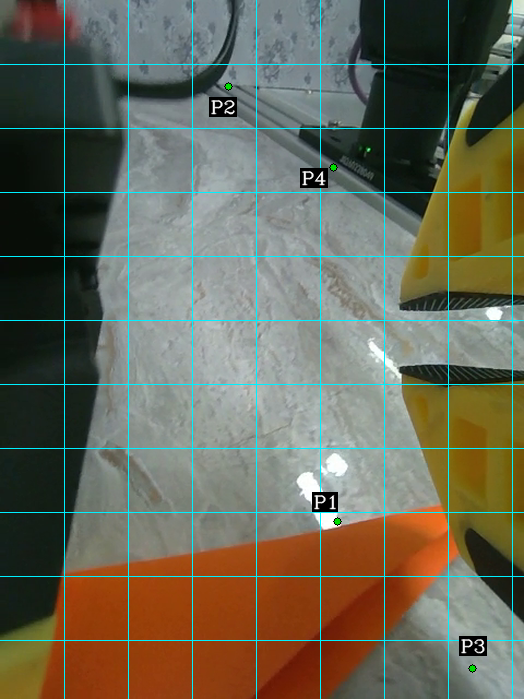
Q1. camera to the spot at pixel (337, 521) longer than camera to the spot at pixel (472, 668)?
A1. yes

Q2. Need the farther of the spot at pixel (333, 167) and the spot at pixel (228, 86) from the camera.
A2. The spot at pixel (228, 86) is further away.

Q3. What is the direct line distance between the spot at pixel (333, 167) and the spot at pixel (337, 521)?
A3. My estimate is 30.4 cm.

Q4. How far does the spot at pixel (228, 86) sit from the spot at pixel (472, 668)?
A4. It comes to 61.8 cm.

